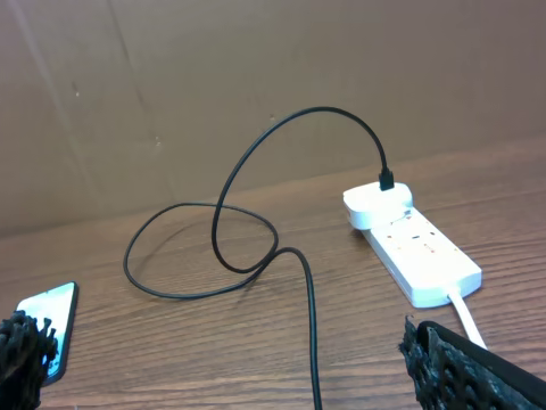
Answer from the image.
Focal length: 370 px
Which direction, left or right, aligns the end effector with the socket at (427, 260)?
right
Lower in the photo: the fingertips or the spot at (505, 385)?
the spot at (505, 385)
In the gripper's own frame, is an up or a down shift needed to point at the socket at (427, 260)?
down
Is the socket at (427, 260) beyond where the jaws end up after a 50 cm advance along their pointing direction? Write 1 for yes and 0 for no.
0
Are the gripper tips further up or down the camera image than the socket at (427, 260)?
down
